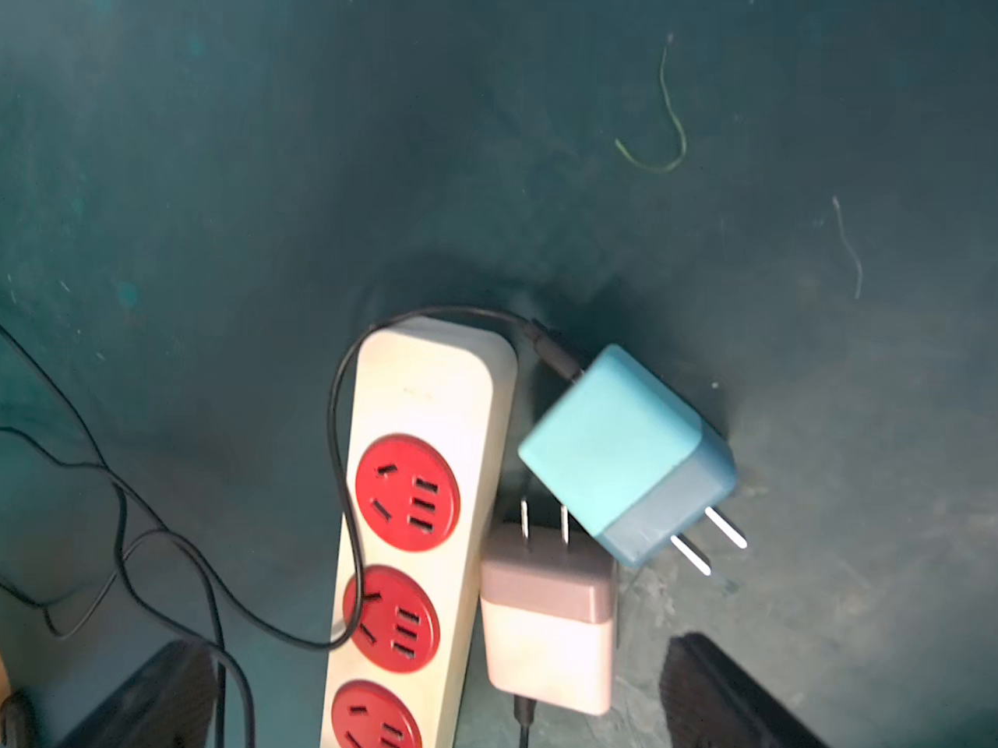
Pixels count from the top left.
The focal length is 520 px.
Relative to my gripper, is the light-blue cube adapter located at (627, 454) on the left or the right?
Right.
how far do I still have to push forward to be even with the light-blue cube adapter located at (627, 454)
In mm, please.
Approx. 58 millimeters.
